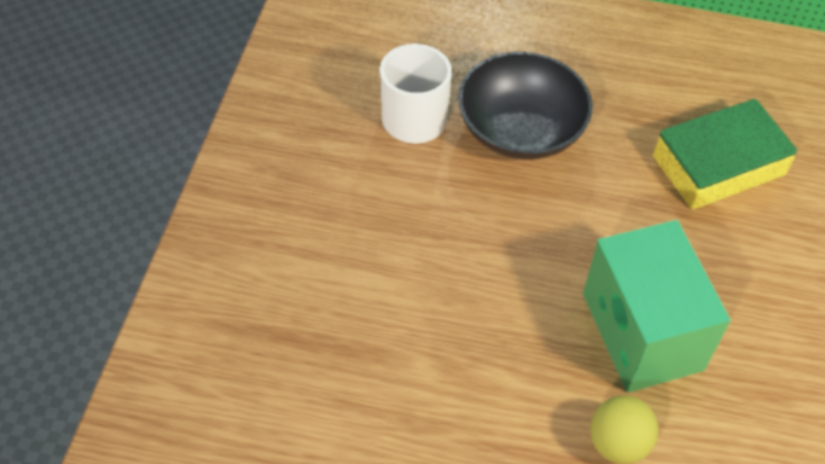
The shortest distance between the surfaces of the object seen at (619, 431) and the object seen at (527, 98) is 19.8 centimetres.
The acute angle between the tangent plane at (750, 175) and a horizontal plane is 88 deg.
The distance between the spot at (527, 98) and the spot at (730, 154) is 16.8 centimetres.
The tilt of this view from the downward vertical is 35 deg.
